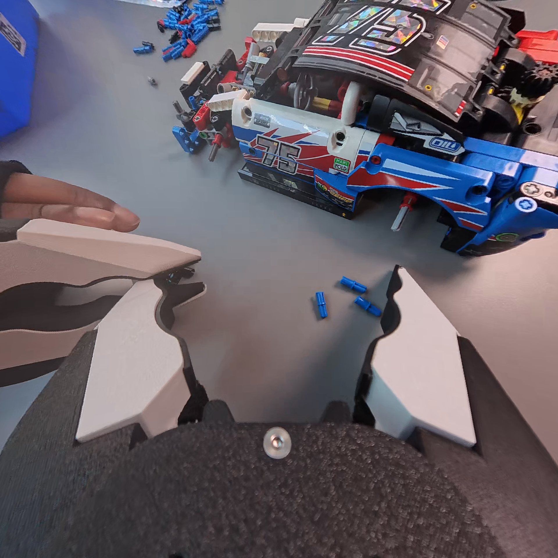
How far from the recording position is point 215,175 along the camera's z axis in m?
0.20

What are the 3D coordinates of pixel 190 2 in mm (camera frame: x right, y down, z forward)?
(-112, -350, 296)

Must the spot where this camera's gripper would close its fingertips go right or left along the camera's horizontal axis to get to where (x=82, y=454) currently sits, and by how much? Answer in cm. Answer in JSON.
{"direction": "left", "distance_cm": 4.3}

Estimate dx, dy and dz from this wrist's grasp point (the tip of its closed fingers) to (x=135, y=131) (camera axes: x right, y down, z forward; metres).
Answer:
(-0.145, -0.134, 0.084)

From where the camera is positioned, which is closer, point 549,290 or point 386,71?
point 386,71

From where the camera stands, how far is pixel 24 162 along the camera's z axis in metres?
0.26

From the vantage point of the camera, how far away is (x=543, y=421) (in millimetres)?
110

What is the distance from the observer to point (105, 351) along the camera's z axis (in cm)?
7.4

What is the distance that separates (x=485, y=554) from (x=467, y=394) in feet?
0.11

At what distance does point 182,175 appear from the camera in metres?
0.20

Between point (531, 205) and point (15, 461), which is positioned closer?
point (15, 461)

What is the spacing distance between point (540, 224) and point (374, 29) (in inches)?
4.64

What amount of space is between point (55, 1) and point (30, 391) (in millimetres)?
596

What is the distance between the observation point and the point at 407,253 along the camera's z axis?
5.78 inches

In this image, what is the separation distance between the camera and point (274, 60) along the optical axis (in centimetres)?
15.0

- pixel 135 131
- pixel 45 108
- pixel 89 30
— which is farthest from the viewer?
pixel 89 30

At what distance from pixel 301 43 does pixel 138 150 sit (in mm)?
179

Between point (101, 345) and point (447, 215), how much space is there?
0.600 ft

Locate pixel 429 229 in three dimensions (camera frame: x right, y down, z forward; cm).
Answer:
(9.6, -3.2, 14.9)

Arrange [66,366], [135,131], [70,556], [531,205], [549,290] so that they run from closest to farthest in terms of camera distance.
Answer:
[70,556] < [66,366] < [531,205] < [549,290] < [135,131]

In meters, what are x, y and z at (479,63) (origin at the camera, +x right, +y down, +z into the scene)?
(0.092, -0.099, 0.107)

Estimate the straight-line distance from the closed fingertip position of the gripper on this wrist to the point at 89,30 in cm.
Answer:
45.5

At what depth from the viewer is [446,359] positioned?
0.237 ft

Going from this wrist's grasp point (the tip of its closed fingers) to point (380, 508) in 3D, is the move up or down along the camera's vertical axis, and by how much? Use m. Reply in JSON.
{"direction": "down", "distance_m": 0.055}

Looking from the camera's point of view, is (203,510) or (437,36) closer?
(203,510)

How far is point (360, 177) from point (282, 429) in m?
0.13

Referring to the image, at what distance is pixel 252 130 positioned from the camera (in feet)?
0.51
